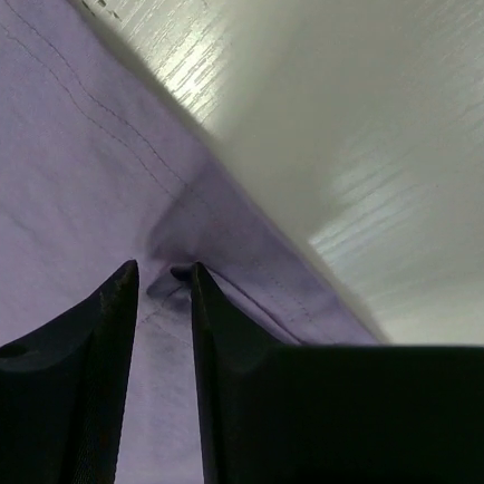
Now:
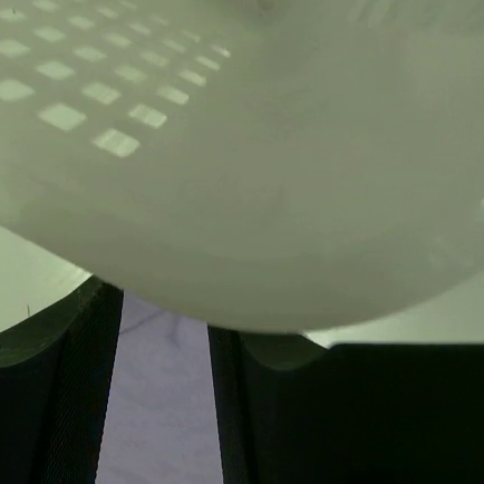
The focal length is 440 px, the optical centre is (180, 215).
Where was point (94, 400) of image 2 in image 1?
on the gripper
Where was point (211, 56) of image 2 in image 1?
out of view
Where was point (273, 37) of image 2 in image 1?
out of view
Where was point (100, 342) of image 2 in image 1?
on the gripper
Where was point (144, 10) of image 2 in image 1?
out of view
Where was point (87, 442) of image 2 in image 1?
on the gripper
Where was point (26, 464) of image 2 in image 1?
on the gripper
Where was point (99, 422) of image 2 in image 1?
on the gripper
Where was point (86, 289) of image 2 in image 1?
on the gripper
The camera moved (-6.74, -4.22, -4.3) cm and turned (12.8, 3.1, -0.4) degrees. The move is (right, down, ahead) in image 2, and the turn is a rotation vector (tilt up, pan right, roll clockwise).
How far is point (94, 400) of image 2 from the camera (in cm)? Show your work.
In image 1: it moves with the camera, so can't triangulate
Depth by eye: about 10.7 cm
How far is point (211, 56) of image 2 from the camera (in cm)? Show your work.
In image 1: out of view, so can't triangulate
Depth by eye: about 15.7 cm
